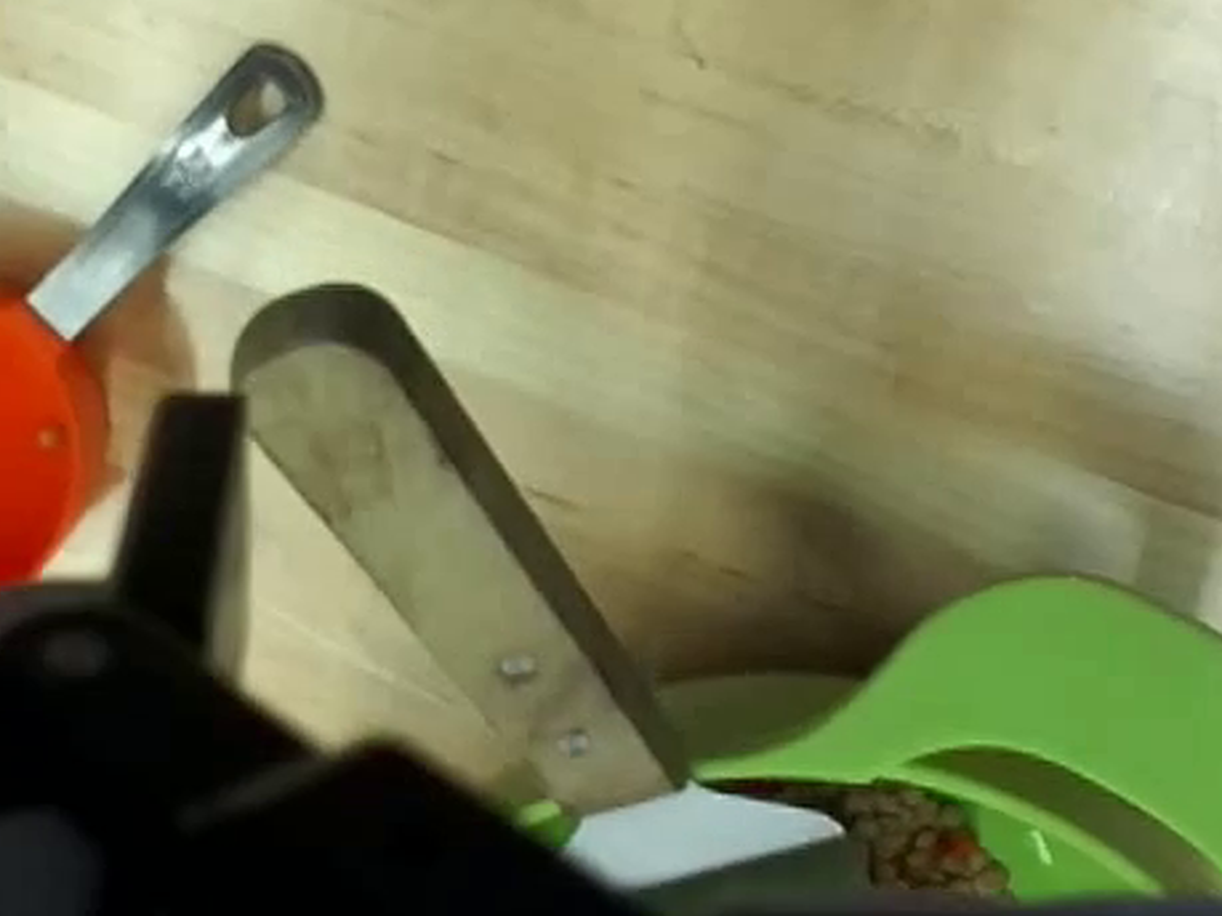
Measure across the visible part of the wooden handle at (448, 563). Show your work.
Actual size ~ 2.6 cm
Edge pixels: (392, 602), (528, 509)
Size in pixels = sqrt((528 - 392)**2 + (602 - 509)**2) = 165 px
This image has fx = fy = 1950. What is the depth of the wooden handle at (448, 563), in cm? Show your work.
Distance = focal length * actual size / size in pixels = 1950 * 2.6 / 165 = 30.7 cm
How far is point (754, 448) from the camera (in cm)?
41.2
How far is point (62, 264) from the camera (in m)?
0.408
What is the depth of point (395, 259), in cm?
42.1
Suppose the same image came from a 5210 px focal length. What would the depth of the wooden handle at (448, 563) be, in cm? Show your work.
Distance = focal length * actual size / size in pixels = 5210 * 2.6 / 165 = 82.1 cm
